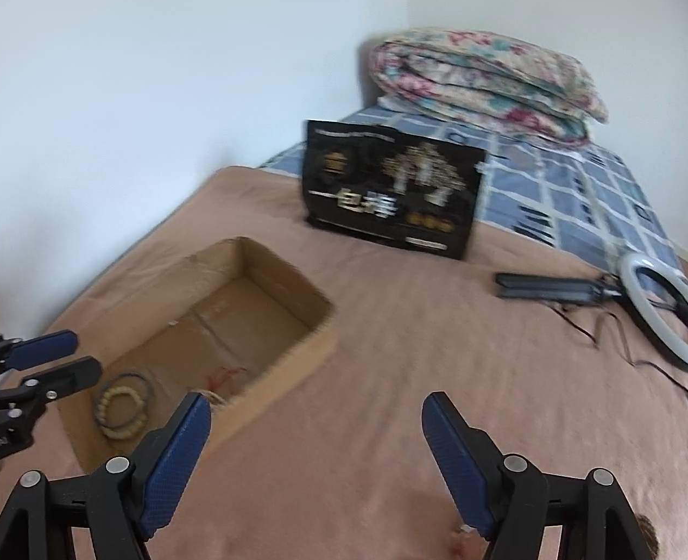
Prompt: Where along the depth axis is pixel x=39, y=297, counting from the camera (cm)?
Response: Approximately 32.6 cm

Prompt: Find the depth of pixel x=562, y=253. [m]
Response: Approximately 0.447 m

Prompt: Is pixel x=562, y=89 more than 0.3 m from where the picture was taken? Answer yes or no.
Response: Yes

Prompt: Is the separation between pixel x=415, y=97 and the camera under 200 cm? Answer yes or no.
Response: Yes

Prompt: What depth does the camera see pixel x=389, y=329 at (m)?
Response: Approximately 0.345 m

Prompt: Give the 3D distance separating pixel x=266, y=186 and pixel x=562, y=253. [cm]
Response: Approximately 50.5 cm

